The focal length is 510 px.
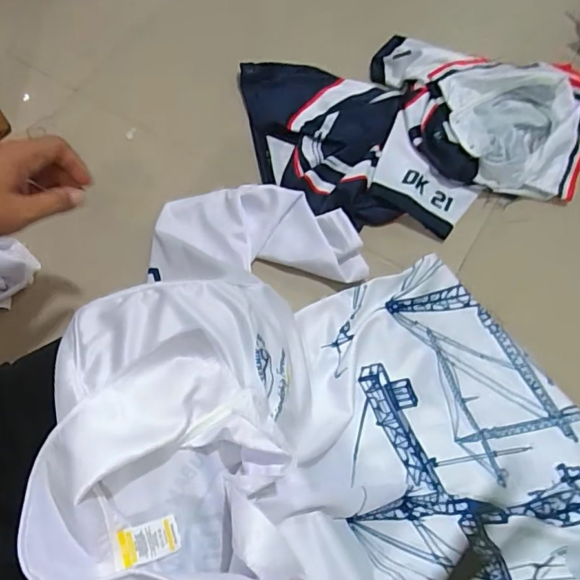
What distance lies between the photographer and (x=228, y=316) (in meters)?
0.46

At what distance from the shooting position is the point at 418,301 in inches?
25.63

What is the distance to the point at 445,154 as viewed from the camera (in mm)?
741

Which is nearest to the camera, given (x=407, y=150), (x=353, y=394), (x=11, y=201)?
(x=11, y=201)

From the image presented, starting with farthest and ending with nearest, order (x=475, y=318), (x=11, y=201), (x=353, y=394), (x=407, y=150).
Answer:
(x=407, y=150) > (x=475, y=318) > (x=353, y=394) > (x=11, y=201)

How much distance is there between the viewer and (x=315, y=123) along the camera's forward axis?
765 millimetres

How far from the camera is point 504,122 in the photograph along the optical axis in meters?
0.76

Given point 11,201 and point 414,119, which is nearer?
point 11,201

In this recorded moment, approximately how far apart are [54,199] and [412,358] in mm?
430

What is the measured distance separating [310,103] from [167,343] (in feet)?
1.62

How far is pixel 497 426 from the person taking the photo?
602 millimetres

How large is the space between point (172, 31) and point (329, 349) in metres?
0.54

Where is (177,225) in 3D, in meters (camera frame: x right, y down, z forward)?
(-0.143, -0.080, 0.640)

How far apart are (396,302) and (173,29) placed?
529mm

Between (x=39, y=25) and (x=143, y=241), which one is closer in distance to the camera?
(x=143, y=241)

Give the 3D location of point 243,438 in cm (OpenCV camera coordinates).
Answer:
(-3.9, 12.4, 41.0)

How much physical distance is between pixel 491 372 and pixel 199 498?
388 millimetres

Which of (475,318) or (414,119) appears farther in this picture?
(414,119)

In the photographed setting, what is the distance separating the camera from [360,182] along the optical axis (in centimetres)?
70.3

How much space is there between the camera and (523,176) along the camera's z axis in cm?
73.8

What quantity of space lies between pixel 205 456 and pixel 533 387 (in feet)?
1.33

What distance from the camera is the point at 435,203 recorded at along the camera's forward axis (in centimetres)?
72.5

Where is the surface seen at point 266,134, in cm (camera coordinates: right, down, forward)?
(-3.6, -21.4, 73.7)
